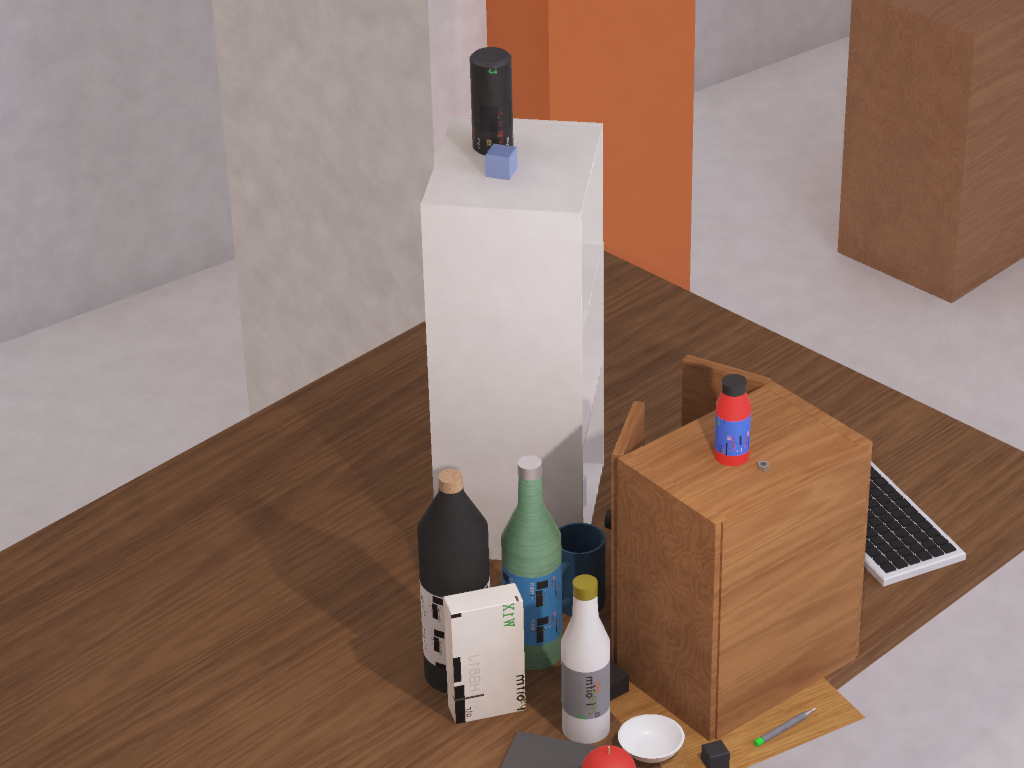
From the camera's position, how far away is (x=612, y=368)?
4.007m

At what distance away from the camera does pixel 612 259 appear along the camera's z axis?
4270mm

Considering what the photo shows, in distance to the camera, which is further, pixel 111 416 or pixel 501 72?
pixel 111 416

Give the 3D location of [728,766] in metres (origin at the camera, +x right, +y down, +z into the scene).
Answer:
(0.265, 0.469, 3.260)

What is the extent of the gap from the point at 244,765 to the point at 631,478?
0.597 m

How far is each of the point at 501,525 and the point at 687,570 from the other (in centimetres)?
44.9

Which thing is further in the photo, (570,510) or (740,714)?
(570,510)

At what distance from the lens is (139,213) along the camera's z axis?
583.1 centimetres

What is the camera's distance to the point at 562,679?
3276mm

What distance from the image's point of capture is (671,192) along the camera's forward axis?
4.835m

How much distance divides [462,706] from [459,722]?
0.026 meters

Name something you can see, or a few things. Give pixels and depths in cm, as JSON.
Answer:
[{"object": "bottle", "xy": [535, 567], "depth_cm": 333.4}, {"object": "bowl", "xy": [651, 737], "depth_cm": 330.7}]

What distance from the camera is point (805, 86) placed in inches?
263.34

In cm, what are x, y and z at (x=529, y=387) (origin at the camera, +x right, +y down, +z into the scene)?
(2.3, 0.5, 345.5)

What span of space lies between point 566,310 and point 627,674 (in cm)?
46.8

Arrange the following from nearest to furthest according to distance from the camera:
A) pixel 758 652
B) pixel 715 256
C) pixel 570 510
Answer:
pixel 758 652 < pixel 570 510 < pixel 715 256

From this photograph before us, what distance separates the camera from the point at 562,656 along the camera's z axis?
325.5cm

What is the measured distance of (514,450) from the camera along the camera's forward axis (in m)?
3.515
